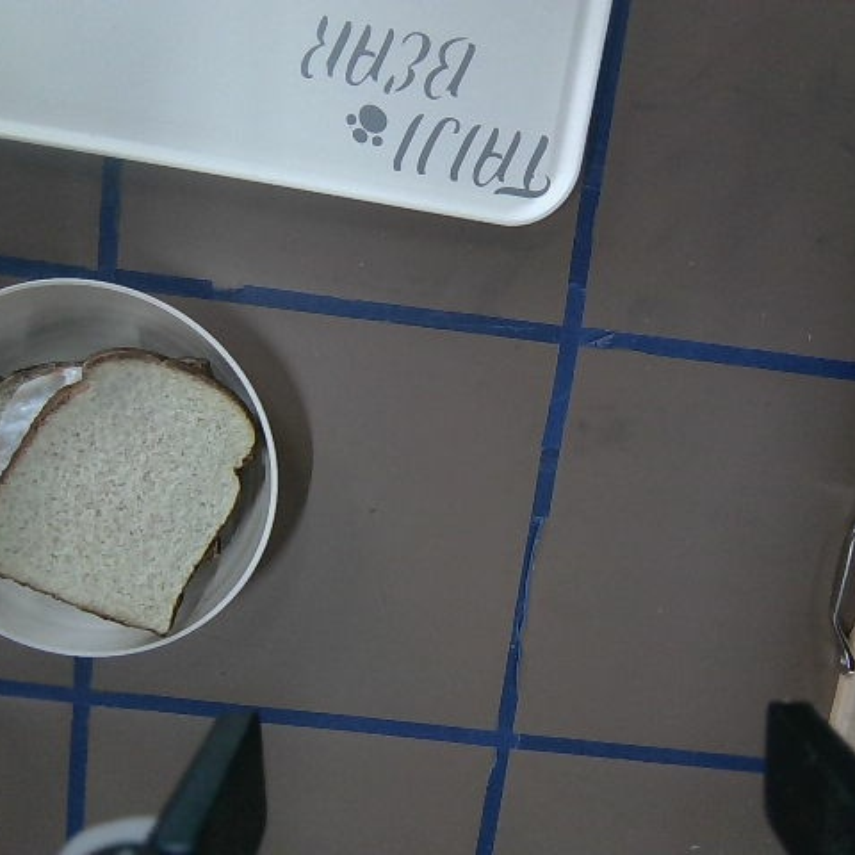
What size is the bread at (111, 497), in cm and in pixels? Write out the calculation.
Actual size: about 13.4 cm
Edges: (59, 596), (183, 364)
Apparent size = sqrt((183 - 59)^2 + (596 - 364)^2) = 263 px
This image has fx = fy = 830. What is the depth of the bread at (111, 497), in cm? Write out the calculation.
Distance = focal length * actual size / apparent size = 830 * 13.4 / 263 = 42.3 cm
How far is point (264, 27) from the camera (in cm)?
40.8
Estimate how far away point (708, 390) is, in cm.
44.8
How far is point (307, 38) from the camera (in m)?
0.409
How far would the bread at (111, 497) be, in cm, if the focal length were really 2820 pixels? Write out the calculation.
Distance = focal length * actual size / apparent size = 2820 * 13.4 / 263 = 143.7 cm
